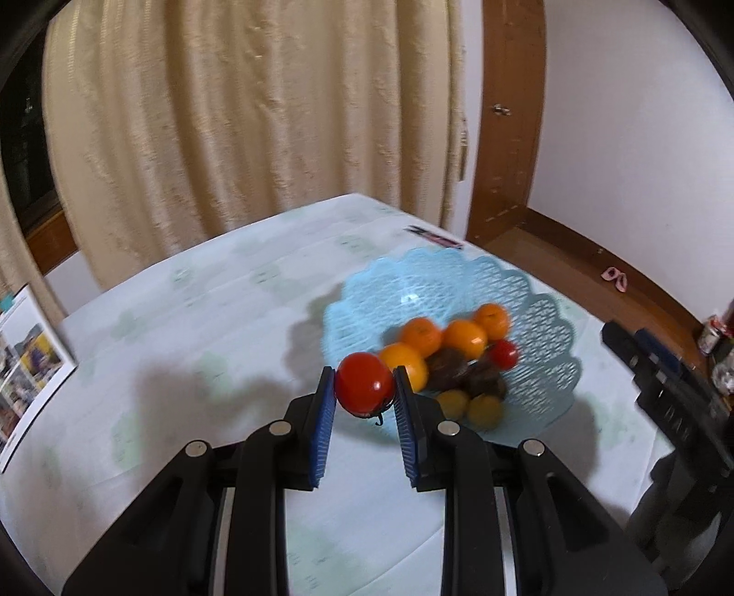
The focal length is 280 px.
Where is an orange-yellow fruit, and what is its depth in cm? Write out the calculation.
Location: (398, 355)
Opposite edges: (388, 345), (427, 382)
Span in pixels = sqrt((427 - 388)^2 + (382 - 345)^2) = 54 px
True span ≈ 4.2 cm
Depth = focal length * true span / span in pixels = 280 * 4.2 / 54 = 21.8 cm
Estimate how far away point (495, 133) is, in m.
1.252
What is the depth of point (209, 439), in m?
0.191
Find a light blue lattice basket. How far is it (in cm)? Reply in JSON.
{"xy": [442, 286], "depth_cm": 29.3}
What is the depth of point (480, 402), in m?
0.180
